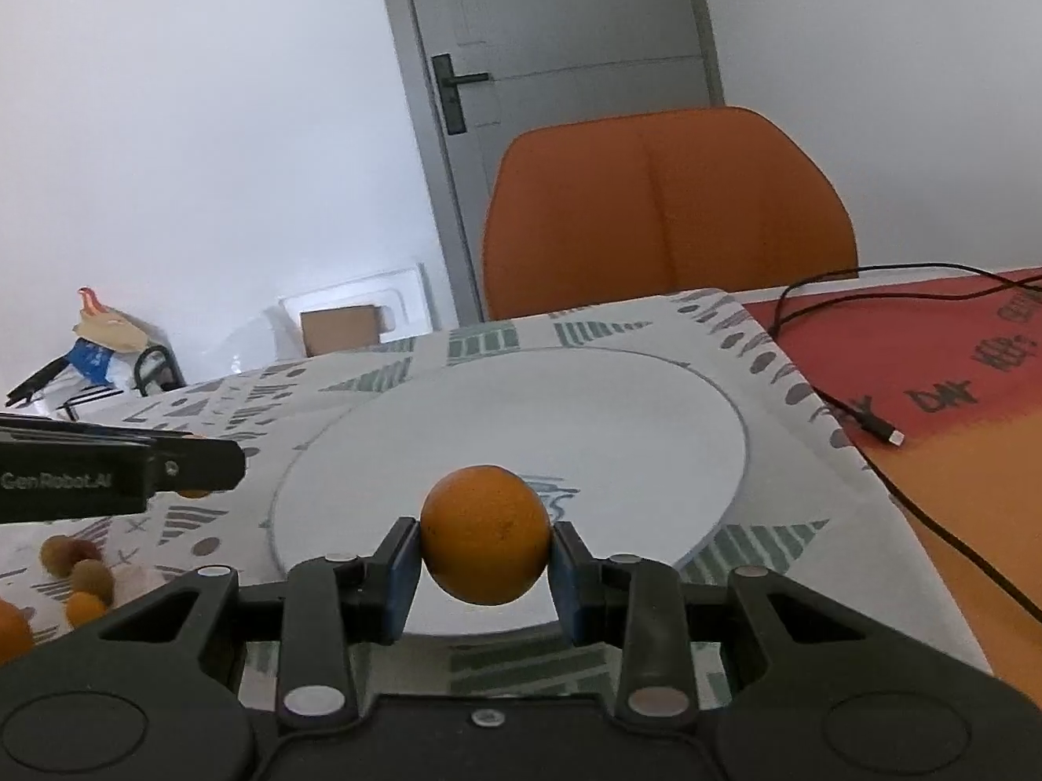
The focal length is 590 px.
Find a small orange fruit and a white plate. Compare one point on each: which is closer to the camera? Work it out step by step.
Small orange fruit: at (481, 520), depth: about 12.8 cm
White plate: at (630, 445), depth: about 27.9 cm
Compare the depths: 12.8 < 27.9
Closer: small orange fruit
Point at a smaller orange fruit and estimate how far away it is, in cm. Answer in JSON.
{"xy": [85, 601], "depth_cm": 23.6}
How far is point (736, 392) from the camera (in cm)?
31.8
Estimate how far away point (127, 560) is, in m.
0.293
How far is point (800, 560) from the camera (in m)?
0.201
